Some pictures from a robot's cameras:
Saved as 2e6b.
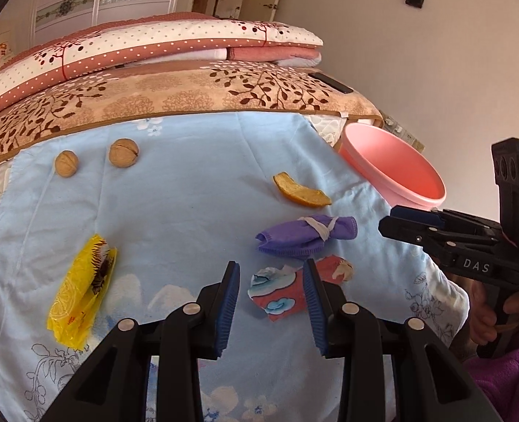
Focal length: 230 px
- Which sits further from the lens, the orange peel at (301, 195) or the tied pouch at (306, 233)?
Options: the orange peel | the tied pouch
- the orange peel
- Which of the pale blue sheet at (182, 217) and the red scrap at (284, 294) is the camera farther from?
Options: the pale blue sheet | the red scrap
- the pale blue sheet
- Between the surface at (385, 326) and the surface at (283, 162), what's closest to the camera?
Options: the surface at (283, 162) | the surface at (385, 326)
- the surface at (385, 326)
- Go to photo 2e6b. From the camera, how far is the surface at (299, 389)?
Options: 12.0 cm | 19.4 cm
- 12.0 cm
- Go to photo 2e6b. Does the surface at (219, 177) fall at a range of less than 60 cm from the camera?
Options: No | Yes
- Yes
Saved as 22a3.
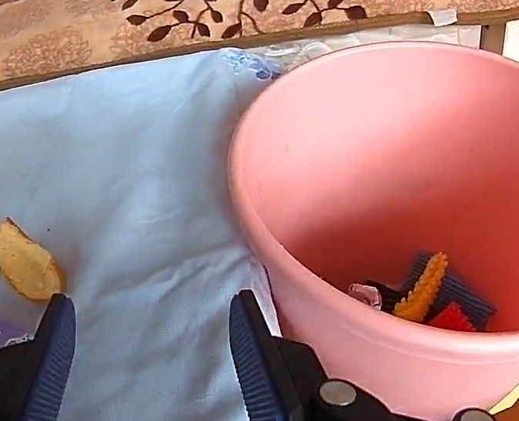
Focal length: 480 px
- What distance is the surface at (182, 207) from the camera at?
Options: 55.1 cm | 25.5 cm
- 25.5 cm
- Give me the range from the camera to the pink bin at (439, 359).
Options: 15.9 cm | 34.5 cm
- 15.9 cm
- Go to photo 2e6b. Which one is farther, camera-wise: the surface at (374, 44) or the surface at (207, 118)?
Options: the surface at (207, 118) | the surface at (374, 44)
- the surface at (374, 44)
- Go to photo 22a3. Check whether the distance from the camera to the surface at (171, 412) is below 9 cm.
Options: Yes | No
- No
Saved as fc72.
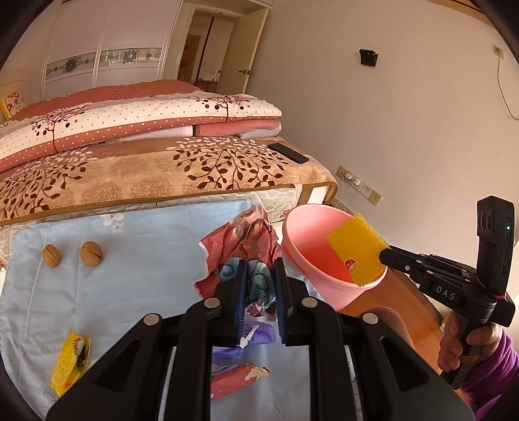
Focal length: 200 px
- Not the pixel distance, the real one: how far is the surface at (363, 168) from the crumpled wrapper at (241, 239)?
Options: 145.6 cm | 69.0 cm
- 145.6 cm
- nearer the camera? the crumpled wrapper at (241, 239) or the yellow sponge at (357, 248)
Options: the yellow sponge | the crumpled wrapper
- the crumpled wrapper
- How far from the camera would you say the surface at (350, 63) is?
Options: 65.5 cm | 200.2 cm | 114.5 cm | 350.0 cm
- 114.5 cm
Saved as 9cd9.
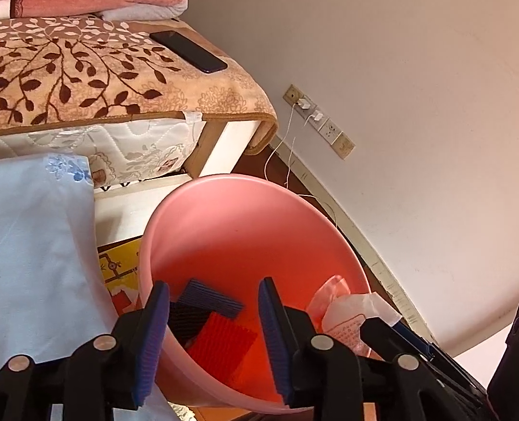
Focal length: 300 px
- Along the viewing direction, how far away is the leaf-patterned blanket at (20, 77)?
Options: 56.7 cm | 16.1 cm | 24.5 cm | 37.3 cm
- 24.5 cm
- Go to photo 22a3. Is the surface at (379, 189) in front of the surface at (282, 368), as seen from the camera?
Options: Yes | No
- No
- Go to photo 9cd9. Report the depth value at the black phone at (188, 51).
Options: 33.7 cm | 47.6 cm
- 47.6 cm
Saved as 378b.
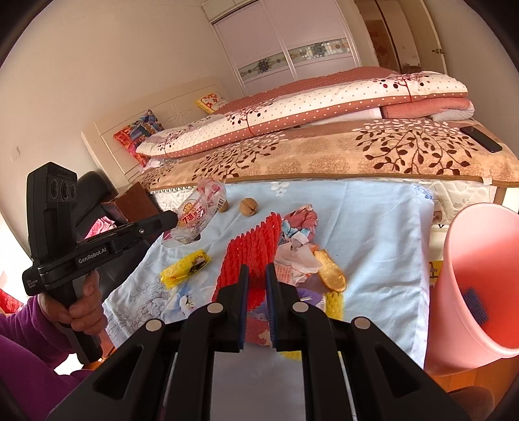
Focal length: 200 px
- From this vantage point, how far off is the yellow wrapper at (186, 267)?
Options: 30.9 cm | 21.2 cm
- 30.9 cm
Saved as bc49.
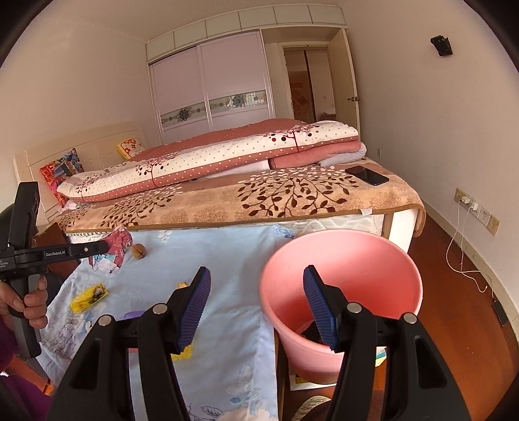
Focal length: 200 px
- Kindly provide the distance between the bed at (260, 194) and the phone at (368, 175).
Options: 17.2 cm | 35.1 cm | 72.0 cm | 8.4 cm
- 35.1 cm
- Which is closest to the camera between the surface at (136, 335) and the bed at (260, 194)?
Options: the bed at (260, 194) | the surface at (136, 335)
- the surface at (136, 335)
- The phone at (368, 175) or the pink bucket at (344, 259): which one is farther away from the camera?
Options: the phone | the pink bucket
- the phone
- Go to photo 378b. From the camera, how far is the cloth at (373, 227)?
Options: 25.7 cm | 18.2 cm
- 25.7 cm
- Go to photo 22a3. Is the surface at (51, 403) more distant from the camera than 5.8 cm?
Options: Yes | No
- Yes
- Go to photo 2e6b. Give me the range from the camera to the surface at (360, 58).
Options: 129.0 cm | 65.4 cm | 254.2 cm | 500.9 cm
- 129.0 cm
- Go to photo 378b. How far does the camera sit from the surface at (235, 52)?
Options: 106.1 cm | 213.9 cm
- 213.9 cm
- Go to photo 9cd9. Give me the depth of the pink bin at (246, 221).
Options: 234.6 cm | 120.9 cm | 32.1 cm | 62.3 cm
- 32.1 cm
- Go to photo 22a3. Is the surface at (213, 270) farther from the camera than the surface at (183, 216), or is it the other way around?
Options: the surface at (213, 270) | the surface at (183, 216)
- the surface at (183, 216)
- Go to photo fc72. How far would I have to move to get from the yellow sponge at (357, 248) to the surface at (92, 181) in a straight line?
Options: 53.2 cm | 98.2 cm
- 53.2 cm
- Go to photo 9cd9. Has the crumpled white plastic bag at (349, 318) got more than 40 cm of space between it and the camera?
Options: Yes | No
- No
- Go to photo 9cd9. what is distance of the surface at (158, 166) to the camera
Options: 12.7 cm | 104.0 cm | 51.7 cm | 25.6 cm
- 51.7 cm
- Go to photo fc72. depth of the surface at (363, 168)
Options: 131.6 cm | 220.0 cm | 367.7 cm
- 131.6 cm
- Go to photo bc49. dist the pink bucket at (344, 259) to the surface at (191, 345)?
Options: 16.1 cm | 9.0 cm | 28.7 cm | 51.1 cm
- 28.7 cm
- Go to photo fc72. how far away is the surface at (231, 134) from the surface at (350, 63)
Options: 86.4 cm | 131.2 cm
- 131.2 cm
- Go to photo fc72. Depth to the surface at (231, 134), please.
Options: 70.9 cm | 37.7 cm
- 70.9 cm
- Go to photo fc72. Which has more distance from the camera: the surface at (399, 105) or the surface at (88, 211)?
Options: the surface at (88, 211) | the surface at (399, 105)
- the surface at (399, 105)
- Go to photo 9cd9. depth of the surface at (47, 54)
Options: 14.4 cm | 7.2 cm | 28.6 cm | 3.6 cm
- 28.6 cm
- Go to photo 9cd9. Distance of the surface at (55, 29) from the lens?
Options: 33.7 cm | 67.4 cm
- 33.7 cm
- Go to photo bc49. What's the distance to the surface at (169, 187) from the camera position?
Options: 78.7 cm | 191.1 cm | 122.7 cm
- 78.7 cm
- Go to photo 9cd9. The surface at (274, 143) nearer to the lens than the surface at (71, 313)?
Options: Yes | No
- No
